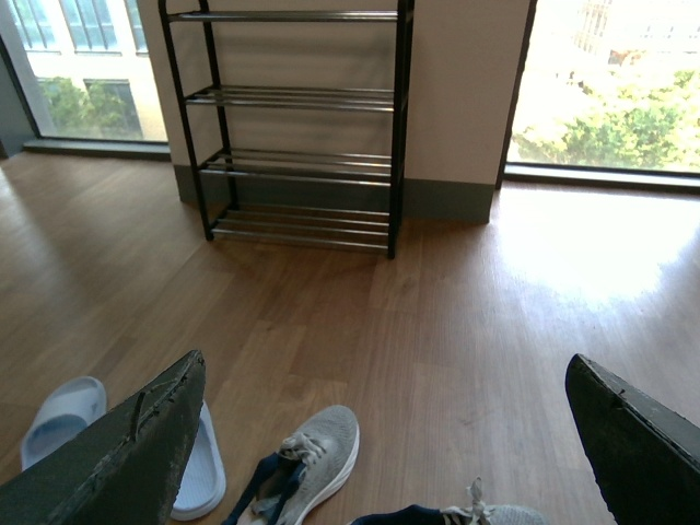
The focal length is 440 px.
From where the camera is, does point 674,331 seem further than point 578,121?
No

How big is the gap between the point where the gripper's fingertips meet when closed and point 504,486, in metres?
0.61

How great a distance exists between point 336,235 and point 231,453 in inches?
26.60

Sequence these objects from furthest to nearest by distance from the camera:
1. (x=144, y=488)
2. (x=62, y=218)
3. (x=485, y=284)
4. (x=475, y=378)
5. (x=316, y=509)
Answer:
(x=62, y=218) > (x=485, y=284) > (x=475, y=378) > (x=316, y=509) > (x=144, y=488)

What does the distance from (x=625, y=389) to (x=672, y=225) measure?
147.6cm

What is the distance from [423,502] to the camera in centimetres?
58.4

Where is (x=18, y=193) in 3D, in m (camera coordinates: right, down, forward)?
(-1.096, -0.246, 1.424)

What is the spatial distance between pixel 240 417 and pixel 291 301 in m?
0.31

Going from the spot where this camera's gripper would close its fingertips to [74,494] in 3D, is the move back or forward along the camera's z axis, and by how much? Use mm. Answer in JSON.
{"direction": "back", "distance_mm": 42}

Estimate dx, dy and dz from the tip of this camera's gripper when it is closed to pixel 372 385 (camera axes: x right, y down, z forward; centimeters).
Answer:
(3.1, 18.1, 65.2)

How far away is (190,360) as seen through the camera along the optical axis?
9.2 cm

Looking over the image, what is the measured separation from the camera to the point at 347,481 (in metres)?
0.61

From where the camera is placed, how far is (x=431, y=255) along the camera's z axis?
1114mm

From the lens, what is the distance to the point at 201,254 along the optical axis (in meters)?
1.11

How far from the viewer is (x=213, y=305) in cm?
93.1

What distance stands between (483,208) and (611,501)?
1210 mm

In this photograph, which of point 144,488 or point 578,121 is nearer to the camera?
point 144,488

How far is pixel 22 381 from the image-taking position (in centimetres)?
75.6

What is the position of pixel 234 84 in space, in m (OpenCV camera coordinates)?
(-0.297, -0.470, 1.114)

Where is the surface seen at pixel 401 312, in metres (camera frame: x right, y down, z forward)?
(0.109, 0.094, 0.915)

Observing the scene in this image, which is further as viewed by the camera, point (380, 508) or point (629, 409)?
point (380, 508)

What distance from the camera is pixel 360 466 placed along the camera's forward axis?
62.9 cm

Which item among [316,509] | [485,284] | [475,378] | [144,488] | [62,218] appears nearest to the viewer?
[144,488]

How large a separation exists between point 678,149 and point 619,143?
0.18m

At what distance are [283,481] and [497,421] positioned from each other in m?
0.34

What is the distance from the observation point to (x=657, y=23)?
1255 millimetres

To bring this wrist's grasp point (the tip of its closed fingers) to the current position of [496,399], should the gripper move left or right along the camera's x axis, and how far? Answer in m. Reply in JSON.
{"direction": "right", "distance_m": 0.236}
